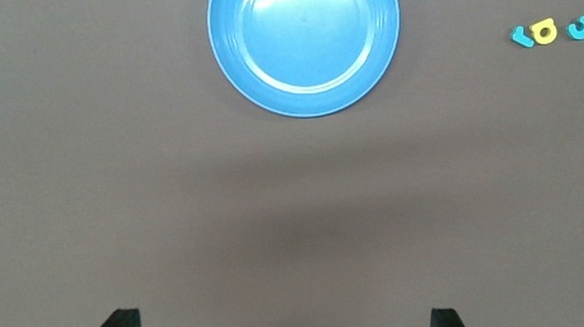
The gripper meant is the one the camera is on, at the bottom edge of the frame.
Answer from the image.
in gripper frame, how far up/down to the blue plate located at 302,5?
16.7 cm up.
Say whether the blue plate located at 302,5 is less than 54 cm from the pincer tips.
Yes.
